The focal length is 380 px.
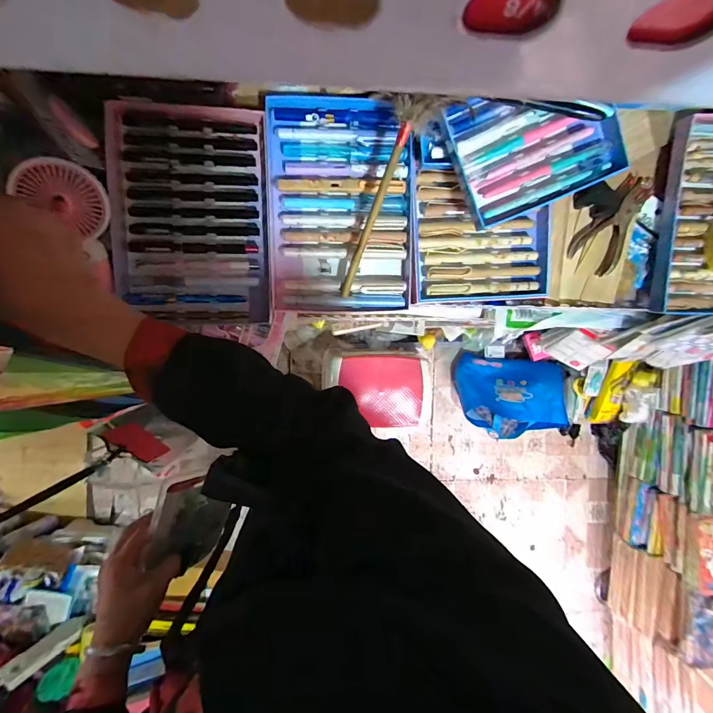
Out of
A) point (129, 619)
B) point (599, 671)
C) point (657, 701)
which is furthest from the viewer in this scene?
point (657, 701)

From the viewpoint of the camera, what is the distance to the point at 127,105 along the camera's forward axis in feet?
1.26

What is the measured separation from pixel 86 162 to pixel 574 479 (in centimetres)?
162.2

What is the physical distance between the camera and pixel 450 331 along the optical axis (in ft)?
3.83

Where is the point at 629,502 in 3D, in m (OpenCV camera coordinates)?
(0.924, 0.493, 1.271)

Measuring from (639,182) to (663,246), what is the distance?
8.7cm

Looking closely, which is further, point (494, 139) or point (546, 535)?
point (546, 535)

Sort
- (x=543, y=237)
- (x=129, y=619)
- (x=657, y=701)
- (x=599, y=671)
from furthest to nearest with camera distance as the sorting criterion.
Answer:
(x=657, y=701), (x=543, y=237), (x=129, y=619), (x=599, y=671)

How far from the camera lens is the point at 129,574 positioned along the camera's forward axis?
401 millimetres

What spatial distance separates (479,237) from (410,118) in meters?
0.16

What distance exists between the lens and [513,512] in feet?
4.53

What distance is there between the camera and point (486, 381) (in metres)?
1.24

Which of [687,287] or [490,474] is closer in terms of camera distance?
[687,287]

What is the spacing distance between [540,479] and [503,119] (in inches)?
52.25

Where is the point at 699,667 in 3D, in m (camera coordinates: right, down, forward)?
(0.983, 0.892, 1.078)

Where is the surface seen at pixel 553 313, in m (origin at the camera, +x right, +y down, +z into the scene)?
(0.373, -0.082, 0.713)

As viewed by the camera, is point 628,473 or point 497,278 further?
point 628,473

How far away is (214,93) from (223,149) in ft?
0.18

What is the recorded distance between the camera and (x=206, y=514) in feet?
1.62

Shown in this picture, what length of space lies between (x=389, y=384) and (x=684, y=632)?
1.11m

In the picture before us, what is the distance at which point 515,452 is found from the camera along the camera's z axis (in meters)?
1.37

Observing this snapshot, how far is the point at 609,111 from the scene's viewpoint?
0.37 metres

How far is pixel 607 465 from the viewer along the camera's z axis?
1.34 meters
